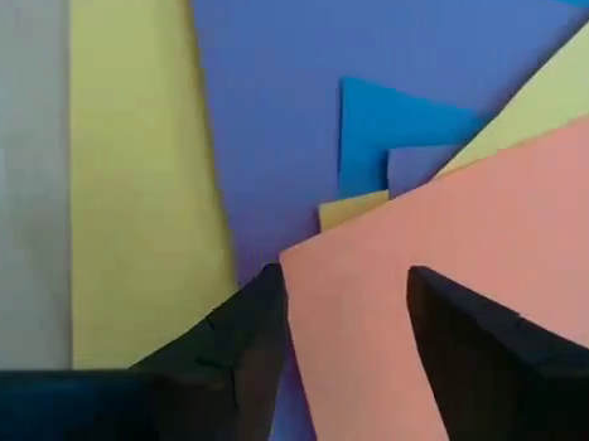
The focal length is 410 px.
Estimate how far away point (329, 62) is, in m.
0.149
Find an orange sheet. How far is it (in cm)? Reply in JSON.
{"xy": [540, 224], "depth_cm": 19.7}
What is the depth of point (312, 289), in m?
0.136
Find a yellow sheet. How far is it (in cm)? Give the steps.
Location: (151, 253)
Endpoints: (72, 177), (212, 176)
Size in the image = √((212 − 72)² + (177 − 176)²) = 140 px
Real size ≈ 3.7 cm
Depth = focal length × real size / size in the image = 410 × 3.7 / 140 = 10.8 cm
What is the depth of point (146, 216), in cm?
11.3
